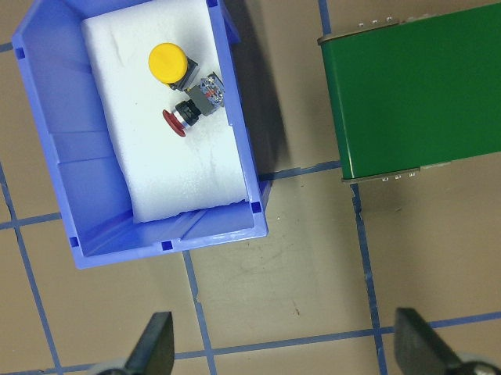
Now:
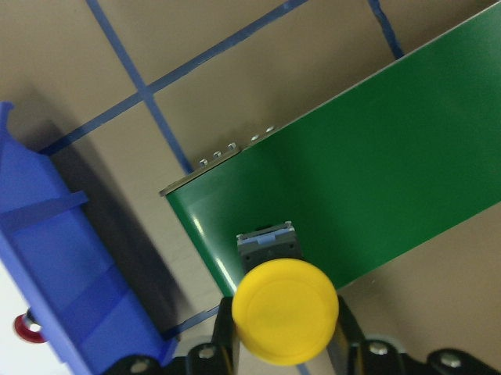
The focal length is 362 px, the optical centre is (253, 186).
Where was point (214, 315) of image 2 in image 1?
[307, 173]
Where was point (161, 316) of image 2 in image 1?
[263, 160]
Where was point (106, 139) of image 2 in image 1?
out of view
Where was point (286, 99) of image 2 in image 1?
out of view
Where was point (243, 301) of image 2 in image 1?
moved
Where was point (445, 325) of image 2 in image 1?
out of view
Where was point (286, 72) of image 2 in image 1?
out of view
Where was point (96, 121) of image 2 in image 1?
out of view
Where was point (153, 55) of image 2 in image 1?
out of view
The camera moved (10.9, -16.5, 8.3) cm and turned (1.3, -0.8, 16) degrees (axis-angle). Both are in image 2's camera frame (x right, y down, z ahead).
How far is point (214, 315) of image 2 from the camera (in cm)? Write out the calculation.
Match in image 1: (307, 173)
Lens distortion: small
Corrected for the turn = (307, 173) rotated by (-1.3, 0.8, -16) degrees = (308, 166)
Parallax in y = 166 − 315 = -149 px
Pixels from centre = 166 − 186 = -20 px
Depth = (focal length × move down − pixels from centre × move ahead) / parallax = (362 × (-16.5) − (-20) × 8.3) / (-149) = (-5973 − (-166)) / (-149) = -5807 / (-149) = 39.0 cm
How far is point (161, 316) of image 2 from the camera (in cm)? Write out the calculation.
Match in image 1: (263, 160)
Lens distortion: small
Corrected for the turn = (263, 160) rotated by (-1.3, 0.8, -16) degrees = (262, 166)
Parallax in y = 166 − 316 = -150 px
Pixels from centre = 166 − 186 = -20 px
Depth = (focal length × move down − pixels from centre × move ahead) / parallax = (362 × (-16.5) − (-20) × 8.3) / (-150) = (-5973 − (-166)) / (-150) = -5807 / (-150) = 38.7 cm
